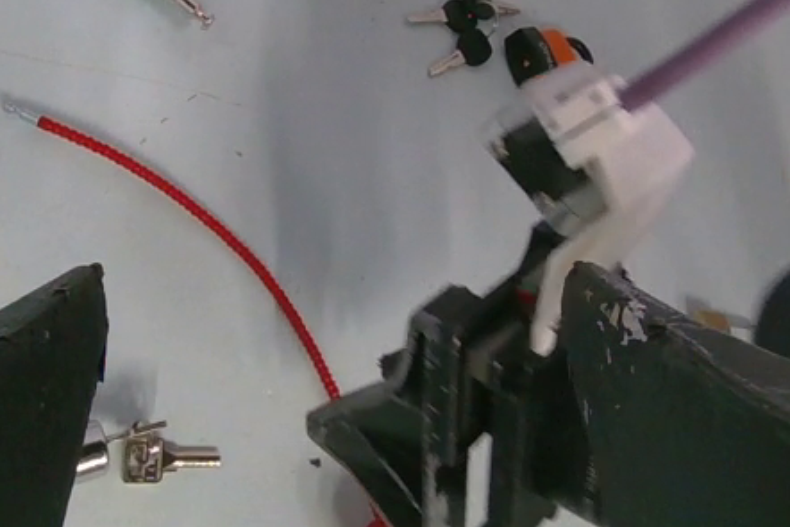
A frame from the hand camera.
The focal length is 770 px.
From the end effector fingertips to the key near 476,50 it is fourteen inches.
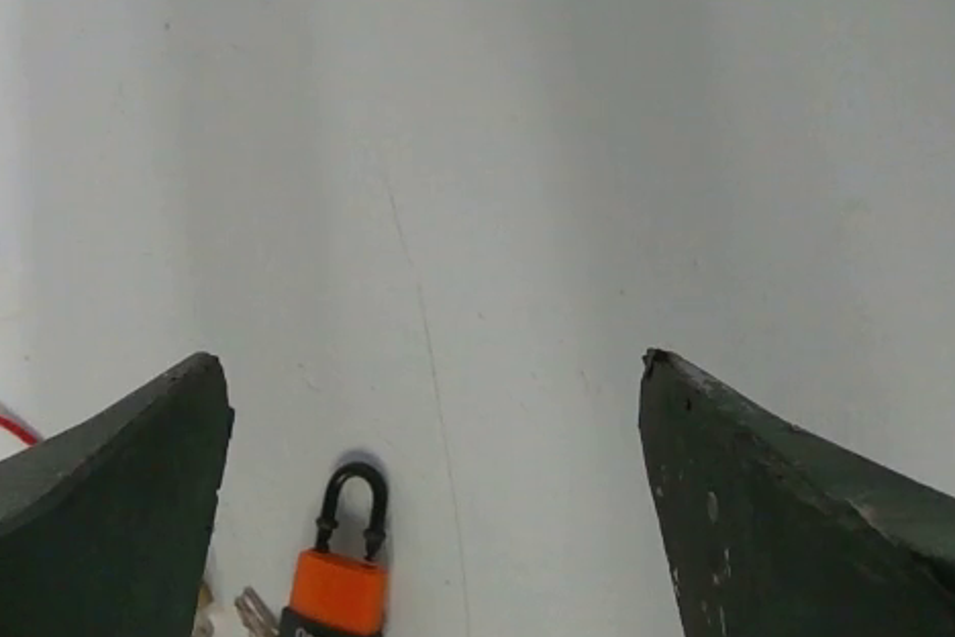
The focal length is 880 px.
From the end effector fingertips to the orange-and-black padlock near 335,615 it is ten inches.
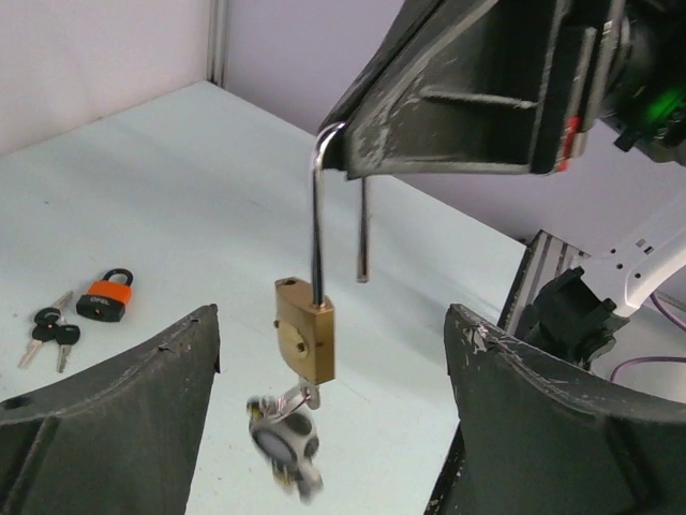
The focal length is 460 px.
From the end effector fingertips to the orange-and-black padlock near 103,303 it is sixteen inches.
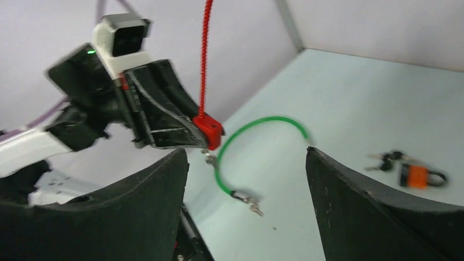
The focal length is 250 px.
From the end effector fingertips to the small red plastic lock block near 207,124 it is five inches.
